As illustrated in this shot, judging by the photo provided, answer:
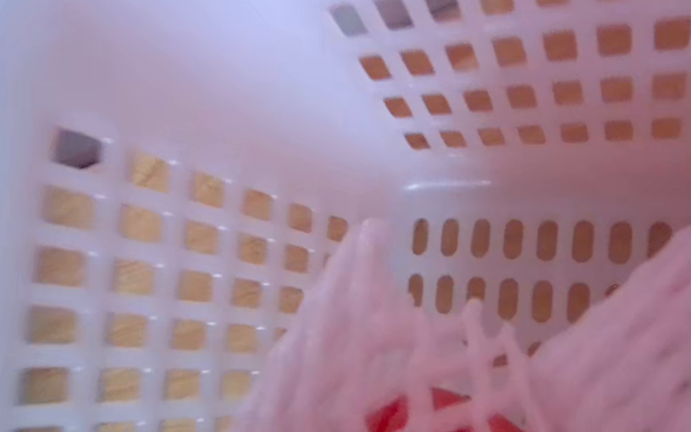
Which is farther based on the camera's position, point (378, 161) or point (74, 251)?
point (378, 161)

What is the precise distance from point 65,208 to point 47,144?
0.012 m

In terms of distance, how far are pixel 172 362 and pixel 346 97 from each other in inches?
2.84

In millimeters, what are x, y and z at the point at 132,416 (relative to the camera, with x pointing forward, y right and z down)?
(119, -43, 39)

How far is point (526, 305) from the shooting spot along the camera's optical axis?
0.152 metres

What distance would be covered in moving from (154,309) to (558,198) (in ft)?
0.347

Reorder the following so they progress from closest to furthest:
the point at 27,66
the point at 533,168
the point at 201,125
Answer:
1. the point at 27,66
2. the point at 201,125
3. the point at 533,168

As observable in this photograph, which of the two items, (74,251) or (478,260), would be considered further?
(478,260)

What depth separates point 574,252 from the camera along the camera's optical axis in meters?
0.149

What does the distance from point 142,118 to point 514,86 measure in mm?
80

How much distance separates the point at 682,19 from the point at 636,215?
0.163 ft

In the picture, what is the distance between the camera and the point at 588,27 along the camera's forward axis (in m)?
0.113

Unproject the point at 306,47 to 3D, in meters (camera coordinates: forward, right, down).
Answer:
(0.137, -0.008, -0.034)

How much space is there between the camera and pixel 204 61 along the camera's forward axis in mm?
128

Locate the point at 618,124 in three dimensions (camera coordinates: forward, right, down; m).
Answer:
(0.134, 0.066, -0.020)

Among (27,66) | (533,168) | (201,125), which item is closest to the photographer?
(27,66)

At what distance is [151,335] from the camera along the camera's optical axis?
12.3 cm

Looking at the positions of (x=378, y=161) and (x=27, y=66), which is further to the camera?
(x=378, y=161)

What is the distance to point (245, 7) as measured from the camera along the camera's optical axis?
0.126 meters

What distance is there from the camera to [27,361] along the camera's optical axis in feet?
0.344

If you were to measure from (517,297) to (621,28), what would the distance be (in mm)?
69

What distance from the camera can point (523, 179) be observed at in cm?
15.9

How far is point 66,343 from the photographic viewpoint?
0.112m
